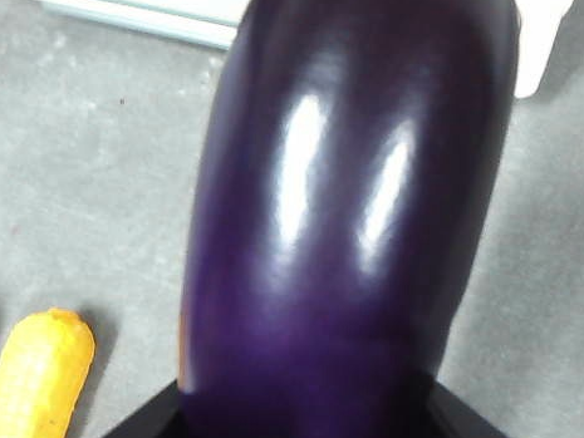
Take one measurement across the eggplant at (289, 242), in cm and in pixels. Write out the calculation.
Real size ≈ 4.4 cm
Edges: (192, 222), (466, 279)
Size in the image = √((466 - 192)² + (279 - 222)²) = 280 px
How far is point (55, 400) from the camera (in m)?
0.282
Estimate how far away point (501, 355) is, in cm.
28.6
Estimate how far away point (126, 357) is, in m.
0.320
